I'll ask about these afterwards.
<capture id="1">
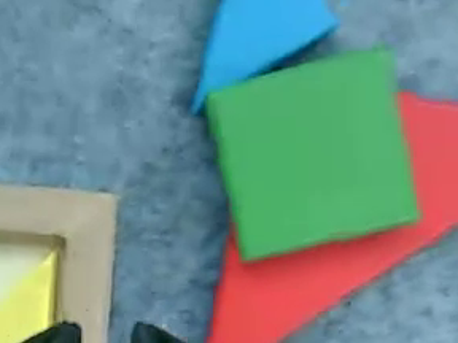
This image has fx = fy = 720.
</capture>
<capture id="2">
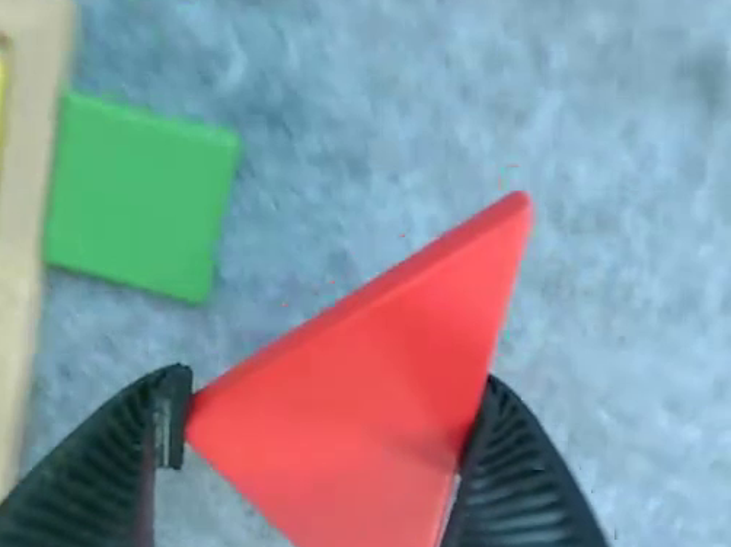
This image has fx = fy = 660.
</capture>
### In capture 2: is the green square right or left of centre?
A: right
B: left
B

